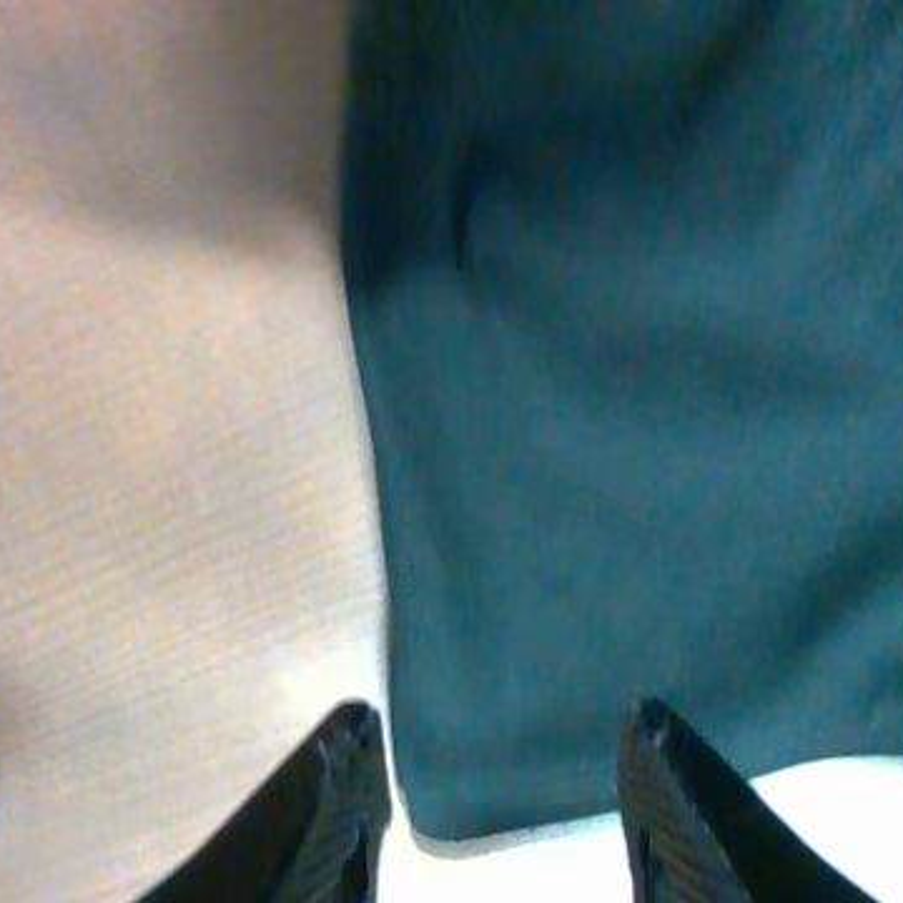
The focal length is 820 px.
### The black garment at pixel (x=823, y=272) left of the gripper? (Y/N)
N

### Using the camera on the wrist, should the hand be nudged up or down to point right at the black garment at pixel (x=823, y=272)?
up

